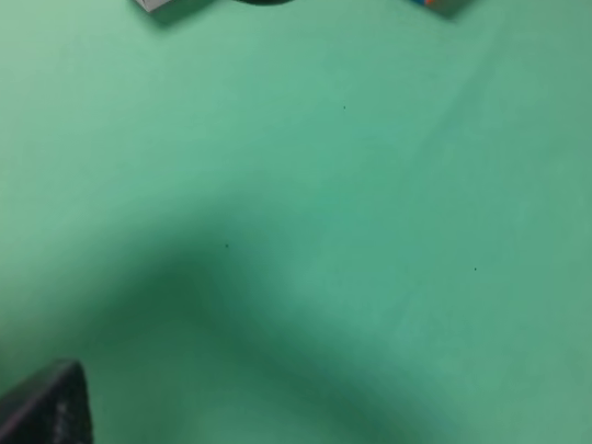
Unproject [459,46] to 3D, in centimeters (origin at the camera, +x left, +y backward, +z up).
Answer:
(-12.4, -49.6, 13.2)

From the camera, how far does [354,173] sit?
1.410 ft

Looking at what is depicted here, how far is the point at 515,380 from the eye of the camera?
0.347m

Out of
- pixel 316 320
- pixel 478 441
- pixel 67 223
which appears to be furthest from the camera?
pixel 67 223

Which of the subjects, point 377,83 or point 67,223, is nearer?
point 67,223

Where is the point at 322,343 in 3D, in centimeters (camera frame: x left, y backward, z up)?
(-1.5, -36.3, -6.7)

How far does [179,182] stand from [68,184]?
71mm

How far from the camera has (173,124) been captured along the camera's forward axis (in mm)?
461

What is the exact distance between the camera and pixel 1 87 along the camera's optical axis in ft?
1.591

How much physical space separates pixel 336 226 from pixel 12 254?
19.4 centimetres

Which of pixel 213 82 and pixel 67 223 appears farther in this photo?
pixel 213 82

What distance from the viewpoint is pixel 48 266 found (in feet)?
1.305

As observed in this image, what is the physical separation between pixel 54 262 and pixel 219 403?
0.448 feet

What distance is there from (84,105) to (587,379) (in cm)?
36.6

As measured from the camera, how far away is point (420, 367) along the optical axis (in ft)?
1.156

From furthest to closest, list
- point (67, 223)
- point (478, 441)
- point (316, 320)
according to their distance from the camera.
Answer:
point (67, 223), point (316, 320), point (478, 441)

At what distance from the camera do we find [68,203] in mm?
424

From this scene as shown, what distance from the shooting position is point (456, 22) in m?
0.511

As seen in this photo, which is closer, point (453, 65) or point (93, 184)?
point (93, 184)

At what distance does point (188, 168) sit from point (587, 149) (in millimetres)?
265

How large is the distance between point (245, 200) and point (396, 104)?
132mm

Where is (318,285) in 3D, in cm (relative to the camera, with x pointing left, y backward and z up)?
(-1.3, -38.3, -3.7)

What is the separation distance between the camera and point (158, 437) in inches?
13.26
